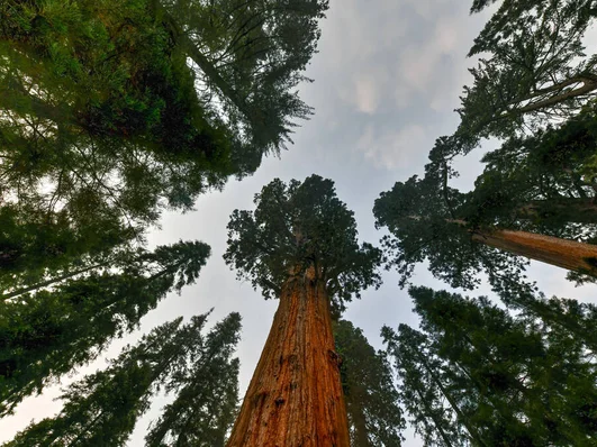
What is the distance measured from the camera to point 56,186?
4.27m

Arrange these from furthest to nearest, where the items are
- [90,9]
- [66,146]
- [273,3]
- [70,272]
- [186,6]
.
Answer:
[70,272]
[273,3]
[186,6]
[66,146]
[90,9]

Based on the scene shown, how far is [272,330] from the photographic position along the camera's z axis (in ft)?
13.0

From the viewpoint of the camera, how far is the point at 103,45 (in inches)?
113

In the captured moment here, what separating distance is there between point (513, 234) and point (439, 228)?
2.41 meters

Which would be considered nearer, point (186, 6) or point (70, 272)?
point (186, 6)

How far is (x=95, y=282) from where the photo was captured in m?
9.78

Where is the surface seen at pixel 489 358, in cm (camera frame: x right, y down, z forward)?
(498, 353, 585)

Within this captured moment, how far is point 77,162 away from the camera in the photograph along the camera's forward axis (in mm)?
4067

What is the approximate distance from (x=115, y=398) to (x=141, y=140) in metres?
11.0

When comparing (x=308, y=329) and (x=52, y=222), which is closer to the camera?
(x=308, y=329)

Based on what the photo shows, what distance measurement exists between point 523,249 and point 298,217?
27.2 feet

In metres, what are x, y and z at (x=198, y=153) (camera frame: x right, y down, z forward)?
(-2.06, -1.45, 4.71)

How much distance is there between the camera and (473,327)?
689cm

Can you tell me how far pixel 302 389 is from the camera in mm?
2148

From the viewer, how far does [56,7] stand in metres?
2.16

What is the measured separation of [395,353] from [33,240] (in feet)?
52.9

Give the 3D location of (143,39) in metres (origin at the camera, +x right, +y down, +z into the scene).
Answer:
(-2.27, -2.69, 3.36)

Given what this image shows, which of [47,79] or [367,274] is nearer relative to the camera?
[47,79]

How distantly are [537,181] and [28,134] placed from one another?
1282cm

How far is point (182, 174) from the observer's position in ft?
17.4

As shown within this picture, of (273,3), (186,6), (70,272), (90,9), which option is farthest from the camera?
(70,272)

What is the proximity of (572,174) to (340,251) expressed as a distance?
817 centimetres
